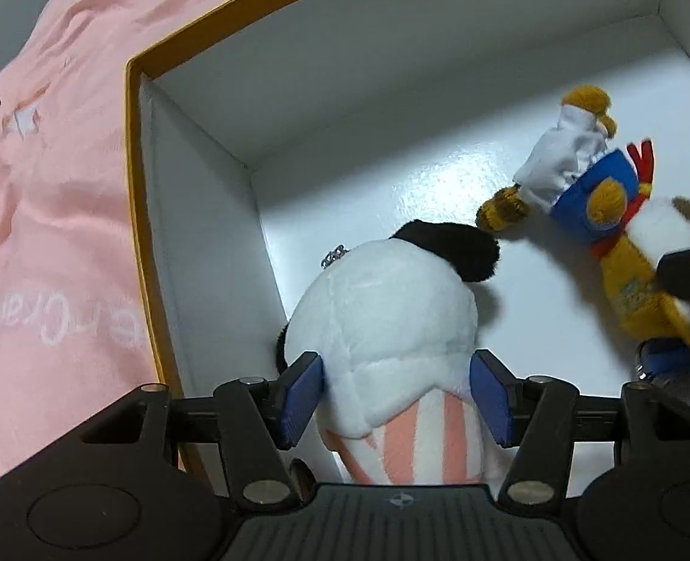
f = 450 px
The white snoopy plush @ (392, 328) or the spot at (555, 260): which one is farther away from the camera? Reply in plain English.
The spot at (555, 260) is further away.
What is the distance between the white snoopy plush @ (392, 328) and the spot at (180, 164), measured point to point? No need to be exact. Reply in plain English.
Approximately 123 mm.
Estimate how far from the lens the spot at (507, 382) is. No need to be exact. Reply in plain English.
About 105 mm from the camera.
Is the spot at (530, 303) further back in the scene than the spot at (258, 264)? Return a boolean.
false
